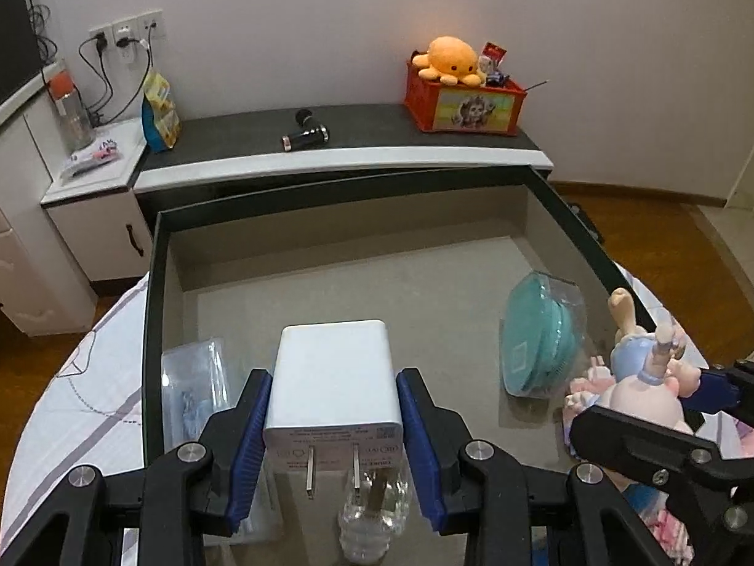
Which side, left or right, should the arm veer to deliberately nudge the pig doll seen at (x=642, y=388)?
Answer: Right
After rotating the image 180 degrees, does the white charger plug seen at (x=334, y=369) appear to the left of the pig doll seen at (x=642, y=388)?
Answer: No
